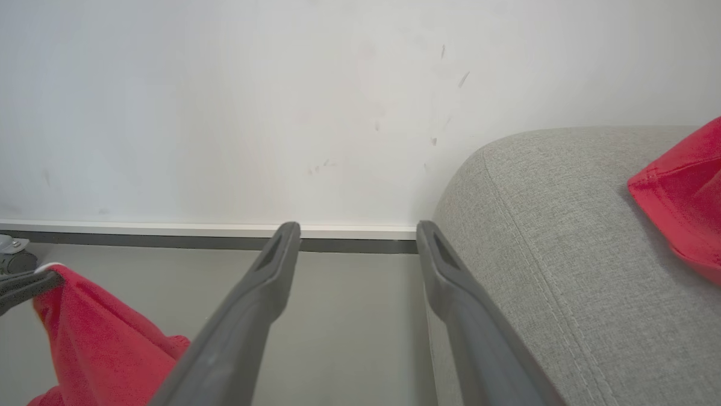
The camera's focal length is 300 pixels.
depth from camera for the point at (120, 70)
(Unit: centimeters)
45.1 centimetres
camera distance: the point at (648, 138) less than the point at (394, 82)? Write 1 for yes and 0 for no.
1
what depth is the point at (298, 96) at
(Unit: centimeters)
44.6 centimetres
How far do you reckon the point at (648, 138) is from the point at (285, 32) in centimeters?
42.2 centimetres
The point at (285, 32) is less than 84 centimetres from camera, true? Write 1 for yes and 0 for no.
1
